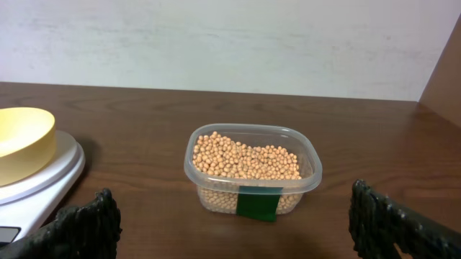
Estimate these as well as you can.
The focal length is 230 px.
- Is the white scale at (31, 197) right or left of the gripper's fingertips from this viewpoint?
- Left.
- From the pale yellow bowl at (27, 160), is the gripper toward the right or left edge of the image?
- Right.
